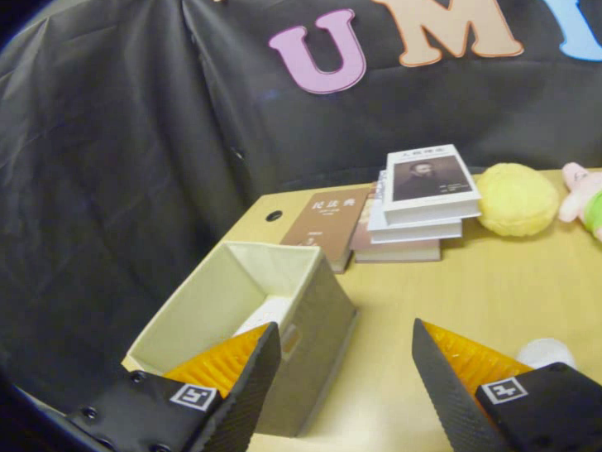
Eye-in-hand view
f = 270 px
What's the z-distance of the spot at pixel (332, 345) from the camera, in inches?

13.5 inches

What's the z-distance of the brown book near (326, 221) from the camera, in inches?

23.9 inches

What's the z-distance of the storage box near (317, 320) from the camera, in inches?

12.2 inches

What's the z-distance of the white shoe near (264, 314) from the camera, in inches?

18.3 inches

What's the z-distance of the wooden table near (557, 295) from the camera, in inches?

10.0 inches

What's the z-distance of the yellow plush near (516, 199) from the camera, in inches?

13.7 inches

